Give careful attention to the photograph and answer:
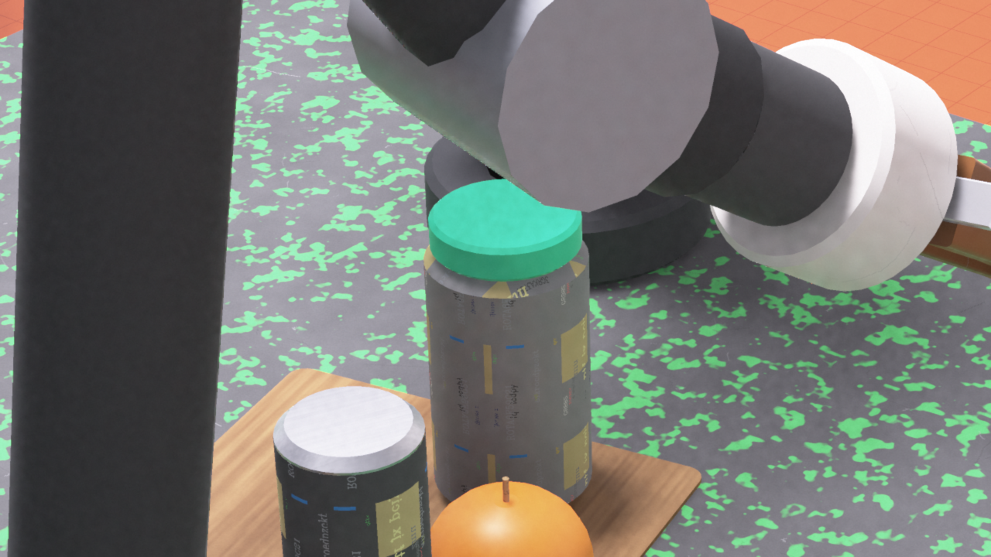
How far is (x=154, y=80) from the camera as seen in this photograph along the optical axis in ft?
2.244

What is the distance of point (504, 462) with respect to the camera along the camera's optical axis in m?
1.114

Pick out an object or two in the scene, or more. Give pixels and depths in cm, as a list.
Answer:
- jar [508, 342]: 108.5 cm

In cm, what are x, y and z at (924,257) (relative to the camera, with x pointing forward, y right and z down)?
(131.7, 20.5, -1.0)

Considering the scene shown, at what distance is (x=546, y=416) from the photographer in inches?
43.57

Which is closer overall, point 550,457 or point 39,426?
point 39,426

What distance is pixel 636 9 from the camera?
732 millimetres

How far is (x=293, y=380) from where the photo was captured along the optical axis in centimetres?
123.5

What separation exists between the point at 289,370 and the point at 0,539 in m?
0.169

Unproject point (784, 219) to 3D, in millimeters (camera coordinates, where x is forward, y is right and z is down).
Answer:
(836, 88, -18)

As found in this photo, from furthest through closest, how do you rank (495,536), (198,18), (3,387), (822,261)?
(3,387)
(495,536)
(822,261)
(198,18)

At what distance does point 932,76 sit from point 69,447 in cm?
246.9

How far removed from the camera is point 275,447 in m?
0.955

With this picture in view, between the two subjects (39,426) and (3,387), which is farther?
(3,387)

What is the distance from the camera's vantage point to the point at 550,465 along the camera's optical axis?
3.672 ft

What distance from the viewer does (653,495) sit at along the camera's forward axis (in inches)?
45.21

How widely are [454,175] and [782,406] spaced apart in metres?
0.217

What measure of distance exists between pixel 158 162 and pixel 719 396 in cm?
56.0
